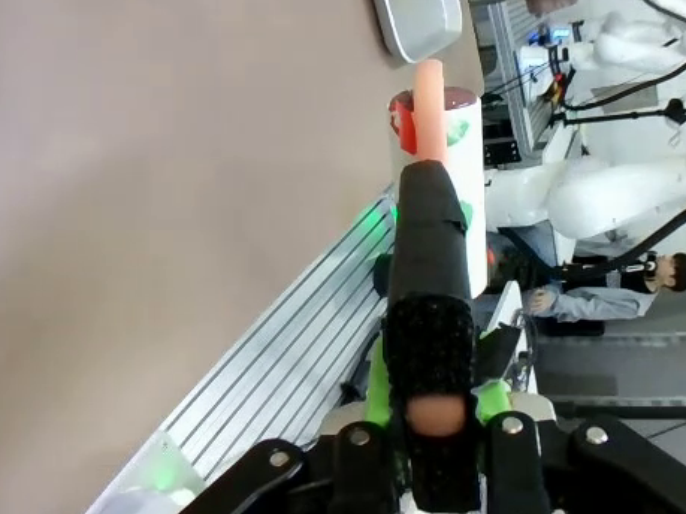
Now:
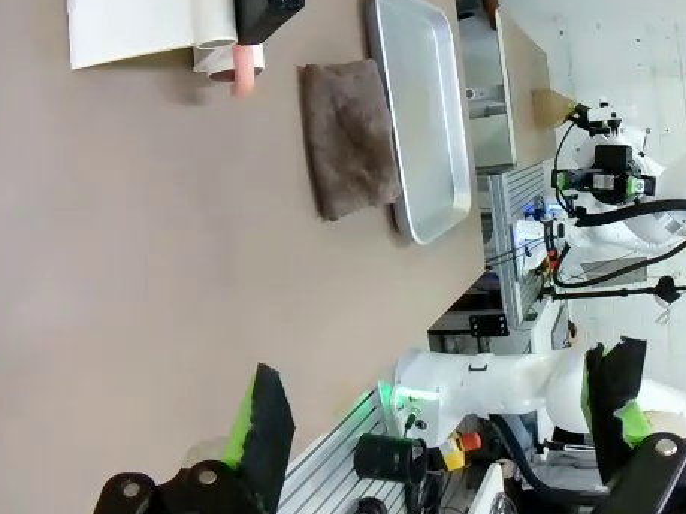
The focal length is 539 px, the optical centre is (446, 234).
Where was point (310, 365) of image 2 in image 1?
[314, 177]
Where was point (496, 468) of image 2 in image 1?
[513, 285]
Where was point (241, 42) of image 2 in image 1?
out of view
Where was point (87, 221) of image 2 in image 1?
[98, 66]
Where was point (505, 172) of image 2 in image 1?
[505, 0]
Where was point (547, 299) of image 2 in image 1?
[558, 125]
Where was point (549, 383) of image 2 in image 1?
[551, 193]
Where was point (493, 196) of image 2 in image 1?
[495, 25]
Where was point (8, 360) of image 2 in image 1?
[42, 193]
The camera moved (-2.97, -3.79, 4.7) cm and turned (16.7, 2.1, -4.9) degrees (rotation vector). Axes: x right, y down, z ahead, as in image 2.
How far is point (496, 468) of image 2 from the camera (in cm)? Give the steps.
In image 1: (513, 285)
Lens distortion: too large to triangulate
Estimated depth ≈ 129.9 cm
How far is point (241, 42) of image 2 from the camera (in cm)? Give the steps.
In image 1: out of view, so can't triangulate
Estimated depth ≈ 31.1 cm
